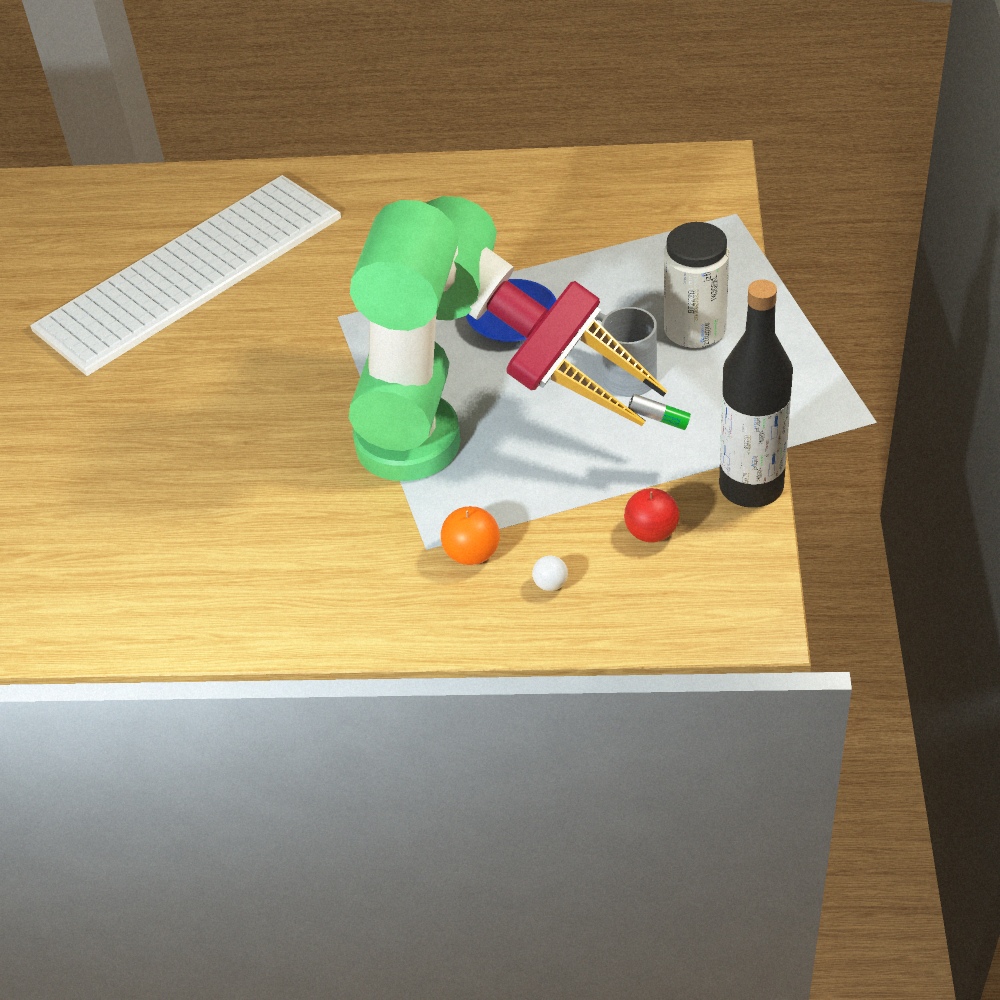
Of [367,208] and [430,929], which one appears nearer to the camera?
[430,929]

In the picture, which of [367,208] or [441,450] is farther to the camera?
[367,208]

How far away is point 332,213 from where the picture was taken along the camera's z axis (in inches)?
94.65

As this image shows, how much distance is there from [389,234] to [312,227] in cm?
56.2

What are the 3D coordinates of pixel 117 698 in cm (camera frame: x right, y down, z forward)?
(-36.5, 18.9, 163.8)

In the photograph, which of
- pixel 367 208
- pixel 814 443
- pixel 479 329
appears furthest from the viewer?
pixel 814 443

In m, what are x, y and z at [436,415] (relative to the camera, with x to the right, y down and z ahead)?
(-0.077, -0.103, 2.087)

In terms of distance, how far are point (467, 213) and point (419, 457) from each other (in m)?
0.293

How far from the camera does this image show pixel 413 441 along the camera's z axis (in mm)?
2020

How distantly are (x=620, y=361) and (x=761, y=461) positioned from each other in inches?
7.87

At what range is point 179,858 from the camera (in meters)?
1.851

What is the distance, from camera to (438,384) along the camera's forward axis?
79.71 inches

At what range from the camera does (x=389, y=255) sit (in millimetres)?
1827

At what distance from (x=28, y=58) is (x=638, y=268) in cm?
253.8

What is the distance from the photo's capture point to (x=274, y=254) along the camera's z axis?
2.359m

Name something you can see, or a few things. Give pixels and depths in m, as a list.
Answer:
- bottle (755, 407): 1.878 m
- mug (635, 342): 2.071 m

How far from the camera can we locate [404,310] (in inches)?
73.47

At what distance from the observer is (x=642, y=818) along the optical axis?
1762 mm
